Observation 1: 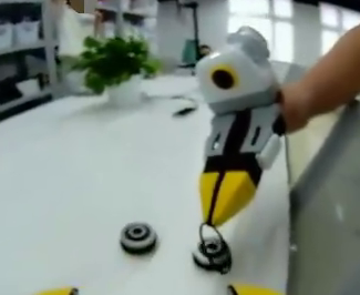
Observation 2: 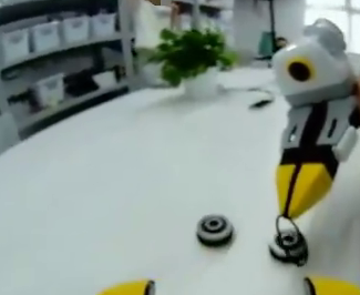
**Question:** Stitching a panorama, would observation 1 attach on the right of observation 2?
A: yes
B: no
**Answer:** A

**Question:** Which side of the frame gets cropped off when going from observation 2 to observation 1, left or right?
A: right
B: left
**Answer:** B

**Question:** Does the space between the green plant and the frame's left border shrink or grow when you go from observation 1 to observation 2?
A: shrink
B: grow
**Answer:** B

